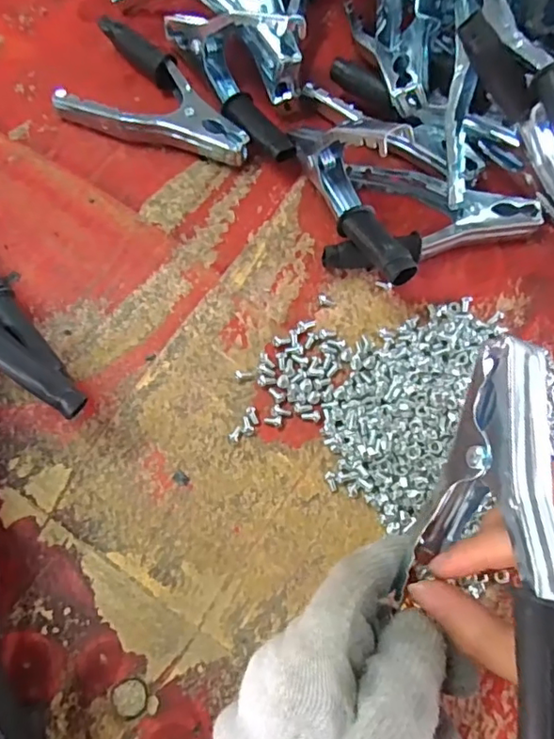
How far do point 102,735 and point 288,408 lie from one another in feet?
0.648

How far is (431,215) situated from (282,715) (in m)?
0.317

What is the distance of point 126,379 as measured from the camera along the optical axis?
335 millimetres

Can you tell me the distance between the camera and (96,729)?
0.272m

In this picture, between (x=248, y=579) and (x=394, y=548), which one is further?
(x=248, y=579)

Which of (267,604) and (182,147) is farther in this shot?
(182,147)

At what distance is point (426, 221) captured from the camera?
38.0 centimetres

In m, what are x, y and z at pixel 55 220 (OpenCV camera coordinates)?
(-0.150, -0.100, 0.373)

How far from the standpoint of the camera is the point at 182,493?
31.3 cm

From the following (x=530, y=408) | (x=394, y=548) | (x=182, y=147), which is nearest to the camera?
(x=530, y=408)

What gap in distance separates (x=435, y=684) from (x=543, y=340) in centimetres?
24.2

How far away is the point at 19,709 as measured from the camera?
0.233 metres

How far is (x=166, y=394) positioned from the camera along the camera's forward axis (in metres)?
0.333

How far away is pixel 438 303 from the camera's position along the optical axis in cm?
36.0

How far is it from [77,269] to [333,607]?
0.878 feet

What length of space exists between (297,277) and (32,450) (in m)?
0.196

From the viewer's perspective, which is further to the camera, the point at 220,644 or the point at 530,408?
the point at 220,644

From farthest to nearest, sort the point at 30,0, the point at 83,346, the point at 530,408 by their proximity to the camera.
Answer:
the point at 30,0 → the point at 83,346 → the point at 530,408

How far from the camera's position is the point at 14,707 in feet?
0.759

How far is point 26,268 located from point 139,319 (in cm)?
8.4

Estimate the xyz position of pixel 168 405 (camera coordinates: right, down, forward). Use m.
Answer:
(-0.066, 0.022, 0.331)

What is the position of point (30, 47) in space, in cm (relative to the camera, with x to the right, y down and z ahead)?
(-18.7, -24.4, 42.5)

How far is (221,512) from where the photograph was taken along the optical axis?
0.311 meters
